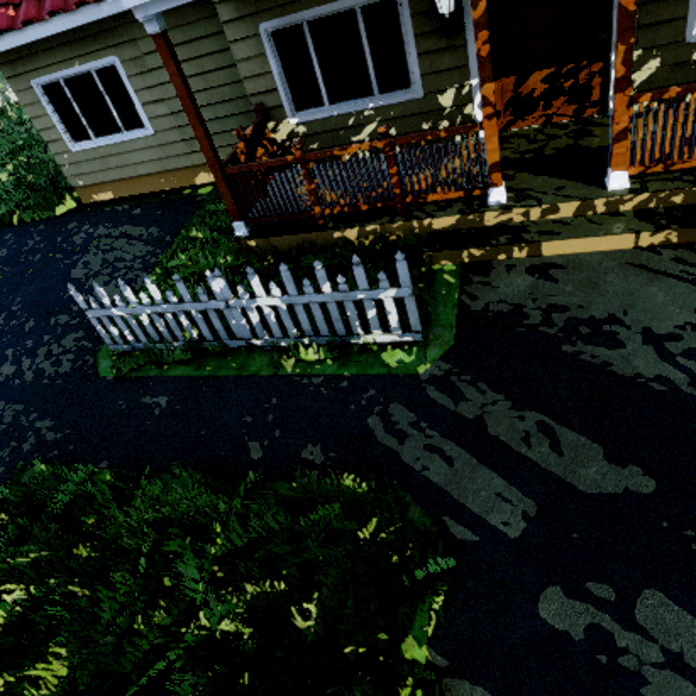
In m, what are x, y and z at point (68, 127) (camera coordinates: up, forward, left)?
(4.22, 9.78, 5.37)

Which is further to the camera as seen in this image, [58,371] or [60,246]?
[60,246]

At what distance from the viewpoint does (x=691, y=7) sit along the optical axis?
19.9ft

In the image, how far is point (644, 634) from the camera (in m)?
3.41

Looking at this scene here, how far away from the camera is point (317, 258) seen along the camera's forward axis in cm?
692

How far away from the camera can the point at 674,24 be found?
6207 mm

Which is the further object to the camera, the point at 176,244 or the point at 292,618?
the point at 176,244

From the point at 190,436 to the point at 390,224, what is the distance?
335cm

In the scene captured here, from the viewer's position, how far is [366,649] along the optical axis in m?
3.64

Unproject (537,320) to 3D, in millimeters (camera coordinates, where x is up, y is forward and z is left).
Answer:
(275, 5352, -1805)

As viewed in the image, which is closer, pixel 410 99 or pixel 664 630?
pixel 664 630

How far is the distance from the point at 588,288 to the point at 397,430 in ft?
7.90

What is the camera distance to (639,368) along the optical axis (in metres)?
4.72

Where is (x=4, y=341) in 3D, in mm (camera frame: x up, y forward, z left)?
(106, 7700, 5108)

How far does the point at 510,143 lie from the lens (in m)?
7.15

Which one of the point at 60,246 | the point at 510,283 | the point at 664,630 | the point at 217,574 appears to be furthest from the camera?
the point at 60,246

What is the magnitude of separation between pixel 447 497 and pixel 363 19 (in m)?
5.94

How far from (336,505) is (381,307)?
98.3 inches

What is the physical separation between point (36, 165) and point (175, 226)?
7189mm

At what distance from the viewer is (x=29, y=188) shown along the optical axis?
38.8 ft

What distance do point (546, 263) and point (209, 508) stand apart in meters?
4.18

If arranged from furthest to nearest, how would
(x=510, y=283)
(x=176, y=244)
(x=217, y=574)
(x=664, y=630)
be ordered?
(x=176, y=244) → (x=510, y=283) → (x=217, y=574) → (x=664, y=630)

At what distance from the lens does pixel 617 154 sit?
558 cm
